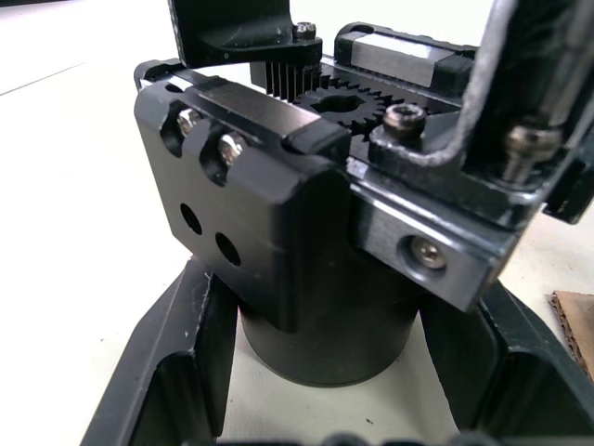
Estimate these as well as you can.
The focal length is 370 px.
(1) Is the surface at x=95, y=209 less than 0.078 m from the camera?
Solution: No
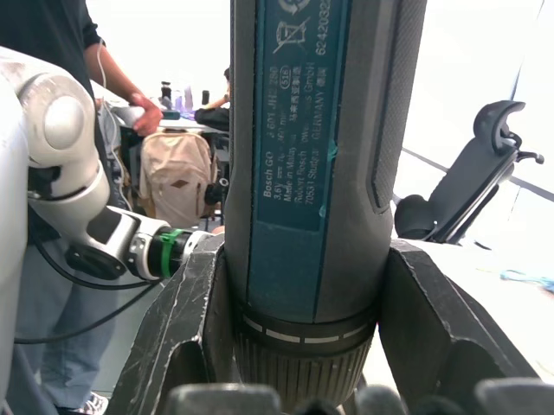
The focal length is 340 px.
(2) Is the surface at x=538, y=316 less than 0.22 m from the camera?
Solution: No
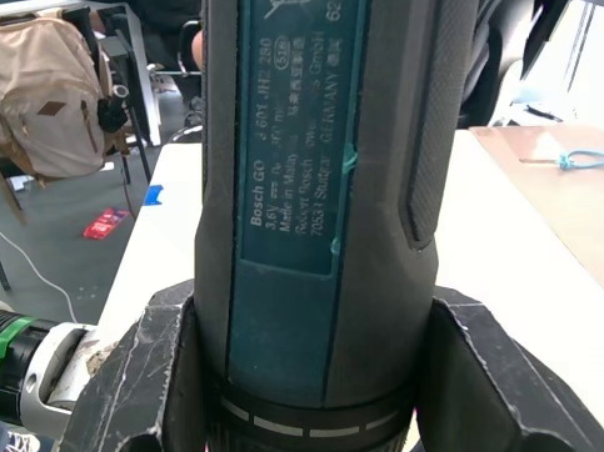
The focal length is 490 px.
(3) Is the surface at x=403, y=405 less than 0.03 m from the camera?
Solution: No
